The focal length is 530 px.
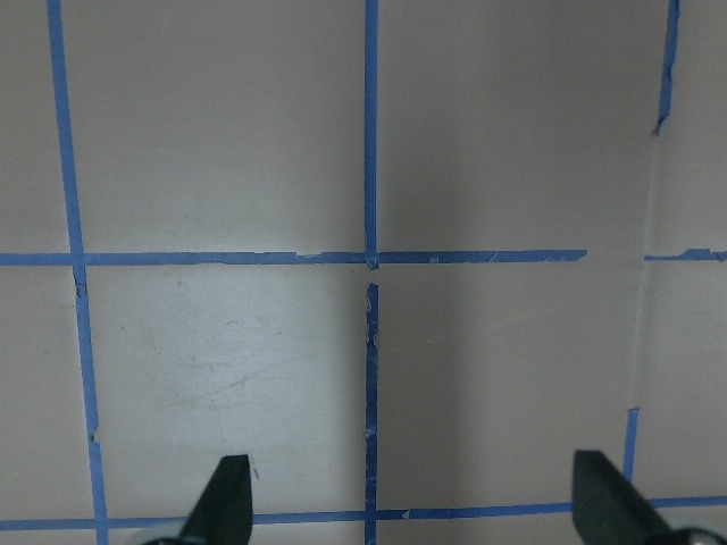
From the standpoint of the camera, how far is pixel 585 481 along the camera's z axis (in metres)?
0.135

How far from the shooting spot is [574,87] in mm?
431

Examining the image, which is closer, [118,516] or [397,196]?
[397,196]

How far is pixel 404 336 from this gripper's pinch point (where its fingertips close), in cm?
29.9

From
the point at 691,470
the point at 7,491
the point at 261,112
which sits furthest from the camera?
the point at 691,470

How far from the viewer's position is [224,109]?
16.43 inches

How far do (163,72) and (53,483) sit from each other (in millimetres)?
365

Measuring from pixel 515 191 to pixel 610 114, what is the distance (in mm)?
100

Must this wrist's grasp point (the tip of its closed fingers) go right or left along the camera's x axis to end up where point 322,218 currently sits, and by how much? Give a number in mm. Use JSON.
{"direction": "left", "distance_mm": 50}

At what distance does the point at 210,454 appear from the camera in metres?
0.467

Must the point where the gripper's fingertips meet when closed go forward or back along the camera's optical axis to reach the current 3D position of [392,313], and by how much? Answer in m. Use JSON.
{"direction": "forward", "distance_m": 0.294}

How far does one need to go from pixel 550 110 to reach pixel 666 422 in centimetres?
30.6

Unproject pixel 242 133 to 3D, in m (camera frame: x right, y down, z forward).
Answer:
(-0.099, -0.113, 0.422)

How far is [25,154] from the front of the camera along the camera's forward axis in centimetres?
41.4

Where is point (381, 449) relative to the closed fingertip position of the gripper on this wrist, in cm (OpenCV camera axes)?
(0.1, 10.0, 31.5)

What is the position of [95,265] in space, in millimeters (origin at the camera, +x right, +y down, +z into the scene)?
(-222, -8, 432)

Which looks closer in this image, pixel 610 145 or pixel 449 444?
pixel 610 145

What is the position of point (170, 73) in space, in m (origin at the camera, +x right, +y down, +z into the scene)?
(-0.153, -0.157, 0.410)

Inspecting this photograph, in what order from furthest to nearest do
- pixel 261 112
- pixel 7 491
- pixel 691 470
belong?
pixel 691 470, pixel 7 491, pixel 261 112

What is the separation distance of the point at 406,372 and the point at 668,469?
271 mm

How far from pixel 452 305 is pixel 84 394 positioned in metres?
0.325

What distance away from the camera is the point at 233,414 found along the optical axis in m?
0.462

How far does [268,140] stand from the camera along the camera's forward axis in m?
0.424

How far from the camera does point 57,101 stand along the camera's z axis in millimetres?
409

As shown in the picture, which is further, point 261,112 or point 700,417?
point 700,417

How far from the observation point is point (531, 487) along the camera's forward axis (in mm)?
491

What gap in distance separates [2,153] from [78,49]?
10.2 cm
